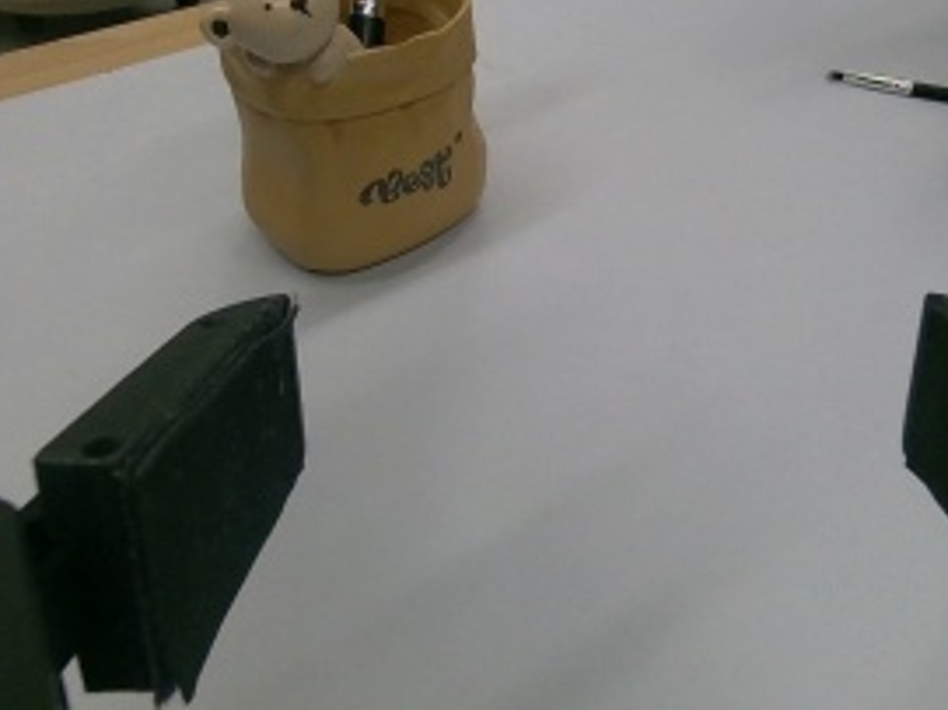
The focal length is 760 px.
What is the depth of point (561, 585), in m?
0.182
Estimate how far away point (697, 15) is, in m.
0.396
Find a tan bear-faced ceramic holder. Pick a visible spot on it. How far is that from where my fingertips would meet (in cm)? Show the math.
Where the fingertips would meet: pixel (590, 340), depth ≈ 11.4 cm
Tan bear-faced ceramic holder: pixel (362, 138), depth ≈ 22.5 cm
Ahead = object depth - fingertip depth = 22.5 - 11.4 = 11.1 cm
Right of the fingertips ≈ -5.8 cm
Down from the fingertips ≈ -5.3 cm
Total distance = √(ahead² + right² + down²) = √(11.1² + (-5.8)² + (-5.3)²) = 13.6 cm
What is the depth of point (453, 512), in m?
0.197
